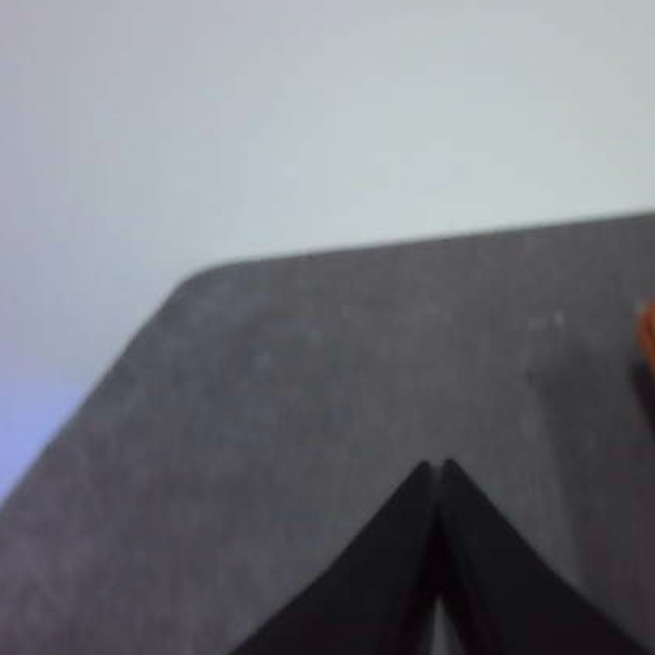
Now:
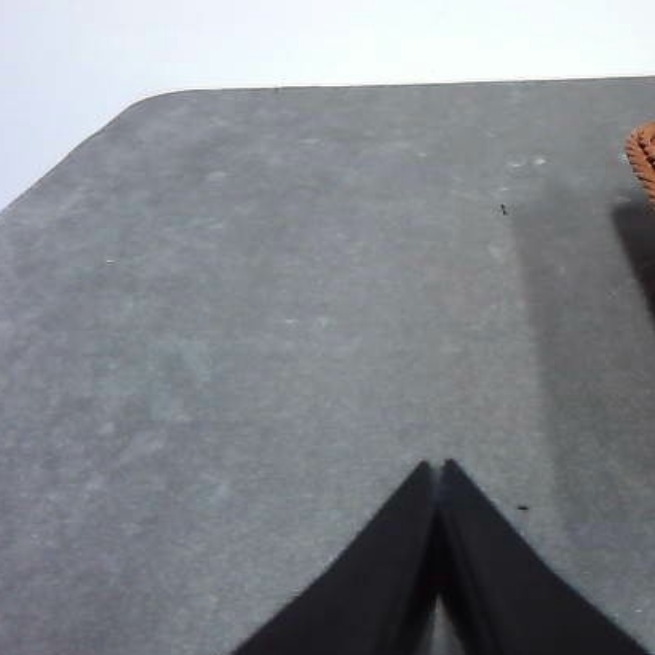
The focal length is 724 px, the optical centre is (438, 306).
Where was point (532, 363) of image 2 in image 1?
[571, 555]
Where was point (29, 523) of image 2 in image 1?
out of view
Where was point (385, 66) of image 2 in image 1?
[408, 226]
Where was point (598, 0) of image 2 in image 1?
[598, 152]
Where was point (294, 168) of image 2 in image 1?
[333, 344]
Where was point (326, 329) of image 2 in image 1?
hidden
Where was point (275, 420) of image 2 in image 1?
hidden
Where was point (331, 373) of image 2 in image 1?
hidden
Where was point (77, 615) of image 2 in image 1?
out of view
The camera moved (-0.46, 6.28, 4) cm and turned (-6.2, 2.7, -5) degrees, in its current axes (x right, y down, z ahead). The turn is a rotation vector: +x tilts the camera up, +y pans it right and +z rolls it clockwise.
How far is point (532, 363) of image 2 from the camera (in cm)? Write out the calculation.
Match in image 1: (571, 555)
Lens distortion: small
With the camera's turn undone = (571, 555) rotated by (6.2, -2.7, 5) degrees = (515, 478)
Shift in y = 478 - 363 = 115 px
Pixels from centre = 478 - 306 = 172 px
Depth = (focal length · move down - pixels from centre · move ahead) / shift = (724 · 6.28 - 172 · 4) / 115 = (4546.72 - 688) / 115 = 3858.72 / 115 = 33.6 cm
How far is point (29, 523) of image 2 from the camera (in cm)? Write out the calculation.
Match in image 1: out of view, so can't triangulate
Depth ≈ 27.0 cm
